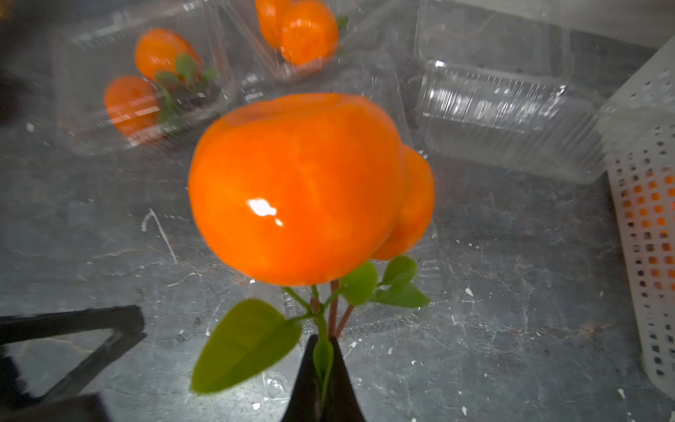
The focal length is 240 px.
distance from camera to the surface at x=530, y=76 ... 29.7 cm
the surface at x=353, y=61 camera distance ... 30.4 cm
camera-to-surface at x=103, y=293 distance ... 25.8 cm
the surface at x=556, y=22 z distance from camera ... 29.9 cm
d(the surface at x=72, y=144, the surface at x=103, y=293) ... 17.7 cm
